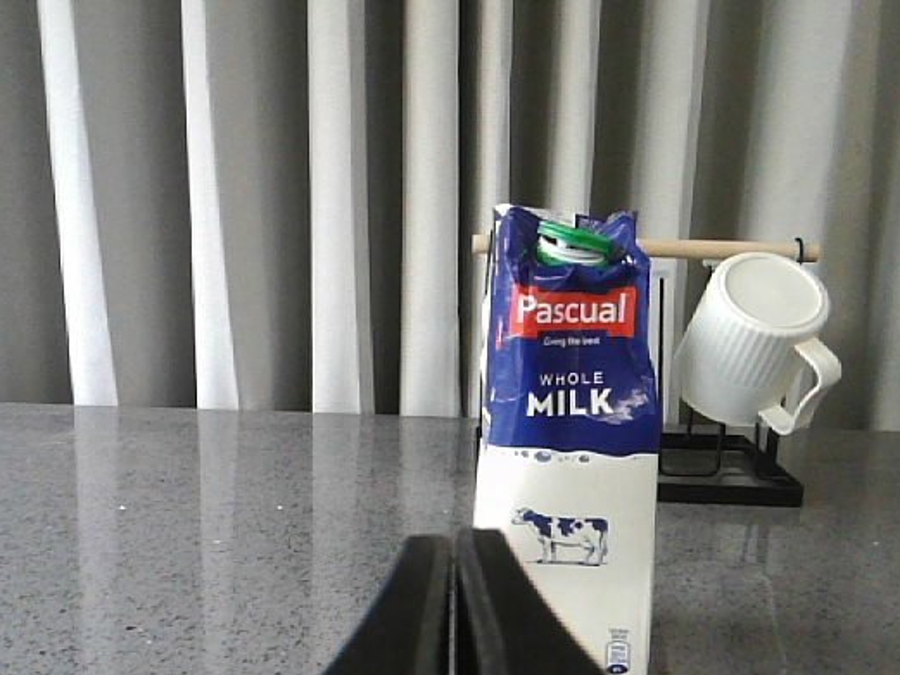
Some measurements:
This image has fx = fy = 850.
**Question:** What does the cup measure across?
**Answer:** roughly 96mm

